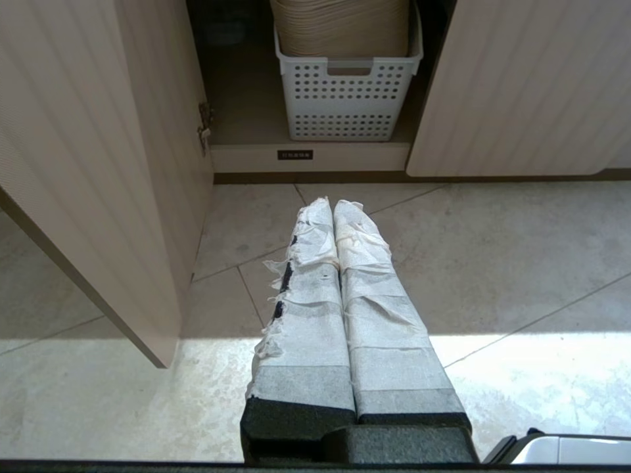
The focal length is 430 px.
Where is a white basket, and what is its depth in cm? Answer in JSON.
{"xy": [344, 107], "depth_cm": 83.1}
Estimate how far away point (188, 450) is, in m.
0.653
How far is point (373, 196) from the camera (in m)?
0.928
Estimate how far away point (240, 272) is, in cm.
82.8
